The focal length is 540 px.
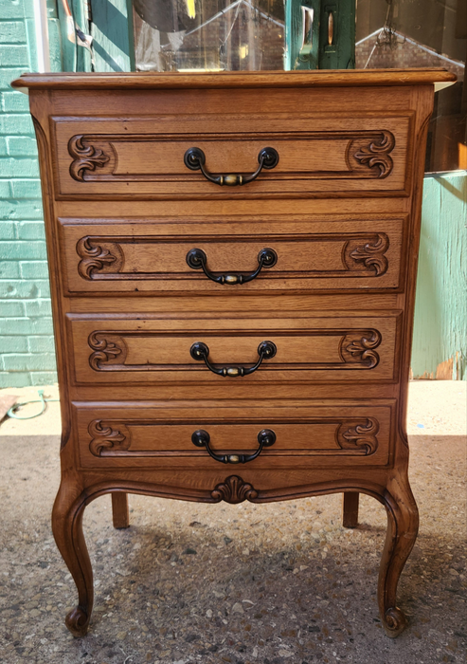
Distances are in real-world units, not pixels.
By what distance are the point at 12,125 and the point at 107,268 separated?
1.85 m

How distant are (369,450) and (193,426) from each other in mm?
383

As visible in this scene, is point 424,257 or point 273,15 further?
point 424,257

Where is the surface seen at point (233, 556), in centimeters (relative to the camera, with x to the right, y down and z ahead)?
(0, 66, 158)

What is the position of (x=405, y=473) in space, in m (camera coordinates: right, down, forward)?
(0.37, 0.31, 1.16)

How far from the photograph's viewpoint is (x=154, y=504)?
1.86 meters

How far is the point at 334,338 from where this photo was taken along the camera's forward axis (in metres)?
1.11

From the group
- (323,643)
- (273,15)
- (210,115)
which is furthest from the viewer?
(273,15)

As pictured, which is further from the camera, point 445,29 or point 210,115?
point 445,29

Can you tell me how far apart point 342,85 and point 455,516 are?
139 centimetres

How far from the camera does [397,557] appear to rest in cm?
121

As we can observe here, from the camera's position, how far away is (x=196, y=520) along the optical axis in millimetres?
1757

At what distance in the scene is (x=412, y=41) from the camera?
246cm

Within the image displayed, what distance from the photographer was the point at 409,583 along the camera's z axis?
1452 mm

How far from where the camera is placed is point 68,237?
3.51 ft

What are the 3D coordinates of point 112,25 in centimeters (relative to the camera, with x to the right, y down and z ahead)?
(-48, -121, 212)

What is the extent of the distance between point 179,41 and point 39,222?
3.54 feet

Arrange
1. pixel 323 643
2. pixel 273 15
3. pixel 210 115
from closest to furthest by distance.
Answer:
pixel 210 115, pixel 323 643, pixel 273 15

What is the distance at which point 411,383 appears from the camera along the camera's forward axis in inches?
112

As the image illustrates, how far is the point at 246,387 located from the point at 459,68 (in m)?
2.23

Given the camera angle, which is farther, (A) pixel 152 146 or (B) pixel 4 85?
(B) pixel 4 85

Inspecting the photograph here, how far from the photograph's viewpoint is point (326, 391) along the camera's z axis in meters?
1.14

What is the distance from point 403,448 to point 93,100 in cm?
94
